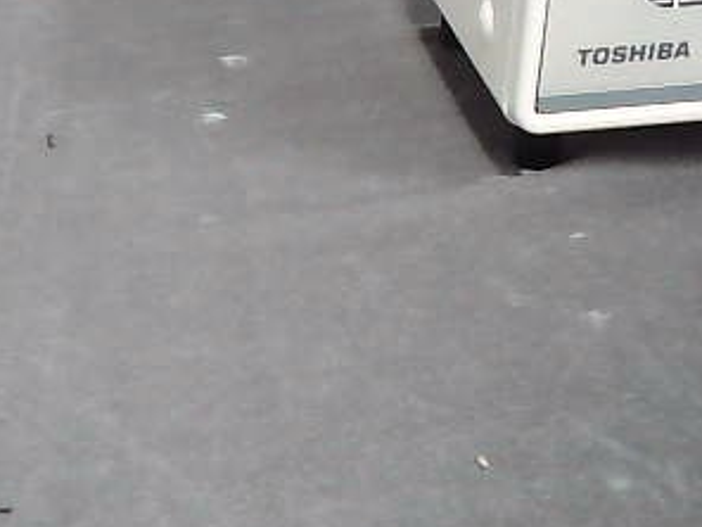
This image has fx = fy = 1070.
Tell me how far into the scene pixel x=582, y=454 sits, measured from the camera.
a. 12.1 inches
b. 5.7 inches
a.
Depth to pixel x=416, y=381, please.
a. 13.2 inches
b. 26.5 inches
a.
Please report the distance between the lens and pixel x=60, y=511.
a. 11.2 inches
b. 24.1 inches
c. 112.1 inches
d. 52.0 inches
a.
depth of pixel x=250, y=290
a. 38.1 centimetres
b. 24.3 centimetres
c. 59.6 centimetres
a.
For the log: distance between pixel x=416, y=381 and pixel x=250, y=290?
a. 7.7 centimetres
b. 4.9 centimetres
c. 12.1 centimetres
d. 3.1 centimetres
a.
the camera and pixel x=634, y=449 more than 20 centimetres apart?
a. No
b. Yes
b.
